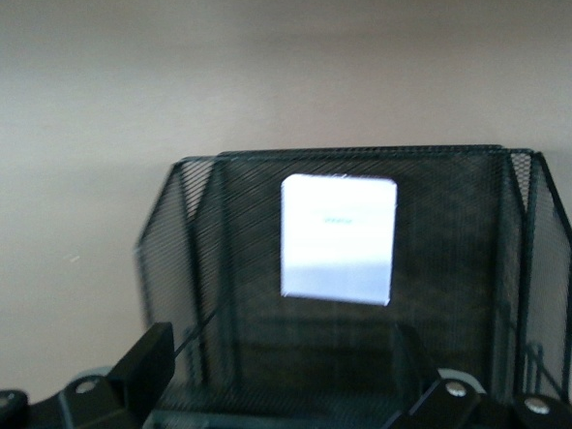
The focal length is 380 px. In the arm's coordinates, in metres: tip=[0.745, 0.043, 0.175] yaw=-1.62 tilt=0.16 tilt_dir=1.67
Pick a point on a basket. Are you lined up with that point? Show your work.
Basket: at (465, 255)
Where the gripper would land: (316, 266)
Gap right in the picture ≈ 0.118 m
Gap up in the picture ≈ -0.013 m, ignoring height (the point only appears above the landing spot because of the viewpoint)
Picture right, in the arm's axes = (cos(yaw), sin(yaw)) = (cos(-1.62), sin(-1.62)) = (-0.049, -0.999)
Picture up, in the arm's axes = (-sin(yaw), cos(yaw)) = (0.999, -0.049)
Move = gap right × picture right + gap up × picture up = 0.118 × (-0.049, -0.999) + (-0.013) × (0.999, -0.049) = (-0.019, -0.117) m
New position = tip + move = (0.745, 0.043) + (-0.019, -0.117) = (0.726, -0.074) m
Length of the move = √((-0.019)² + (-0.117)²) = 0.119 m
Lined up (within 0.02 m)? 0.119 ≥ 0.02, so no
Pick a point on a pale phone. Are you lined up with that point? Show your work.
Pale phone: at (339, 239)
Where the gripper would land: (316, 266)
Gap right in the picture ≈ 0.016 m
Gap up in the picture ≈ 0.020 m
Picture right, in the arm's axes = (cos(yaw), sin(yaw)) = (cos(-1.62), sin(-1.62)) = (-0.049, -0.999)
Picture up, in the arm's axes = (-sin(yaw), cos(yaw)) = (0.999, -0.049)
Move = gap right × picture right + gap up × picture up = 0.016 × (-0.049, -0.999) + 0.020 × (0.999, -0.049) = (0.019, -0.017) m
New position = tip + move = (0.745, 0.043) + (0.019, -0.017) = (0.764, 0.026) m
Length of the move = √(0.019² + (-0.017)²) = 0.025 m
Lined up (within 0.02 m)? 0.025 ≥ 0.02, so no
